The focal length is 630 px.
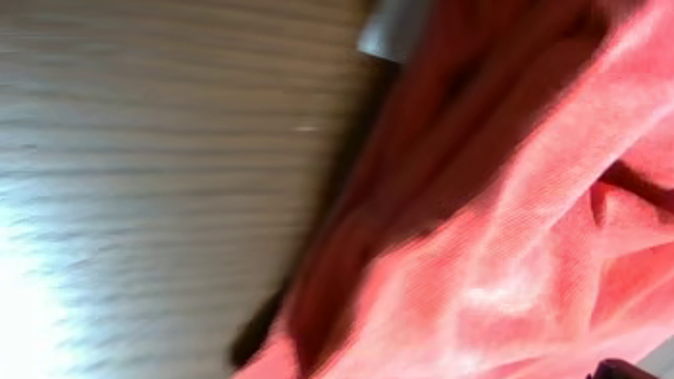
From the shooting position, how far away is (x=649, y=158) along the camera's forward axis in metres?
0.17

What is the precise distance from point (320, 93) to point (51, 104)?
0.181ft

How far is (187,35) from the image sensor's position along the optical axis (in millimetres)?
111

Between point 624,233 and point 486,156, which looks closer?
point 486,156

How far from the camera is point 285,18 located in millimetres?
121

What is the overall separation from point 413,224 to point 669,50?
0.06m

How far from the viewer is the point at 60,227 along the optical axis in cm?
11.4

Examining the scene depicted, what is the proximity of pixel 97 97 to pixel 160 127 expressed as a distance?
0.01 meters

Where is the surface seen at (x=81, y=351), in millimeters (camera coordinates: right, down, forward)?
(-54, 34, 129)

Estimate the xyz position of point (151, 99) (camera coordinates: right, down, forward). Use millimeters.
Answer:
(-34, -17, 113)

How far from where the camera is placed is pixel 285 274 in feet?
0.50

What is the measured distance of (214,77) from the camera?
118mm

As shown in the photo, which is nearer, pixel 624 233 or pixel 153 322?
pixel 153 322

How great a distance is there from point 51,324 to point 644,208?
0.16 metres

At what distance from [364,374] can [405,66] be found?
0.08m

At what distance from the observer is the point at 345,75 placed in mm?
135

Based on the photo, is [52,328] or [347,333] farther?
[347,333]

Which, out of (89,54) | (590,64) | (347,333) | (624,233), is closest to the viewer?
(89,54)

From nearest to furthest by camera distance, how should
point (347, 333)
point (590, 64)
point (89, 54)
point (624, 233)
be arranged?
1. point (89, 54)
2. point (590, 64)
3. point (347, 333)
4. point (624, 233)

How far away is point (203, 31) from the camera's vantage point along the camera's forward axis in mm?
113

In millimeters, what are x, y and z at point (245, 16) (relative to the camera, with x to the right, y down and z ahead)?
(-17, -33, 116)

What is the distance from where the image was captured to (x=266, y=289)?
15.1 centimetres
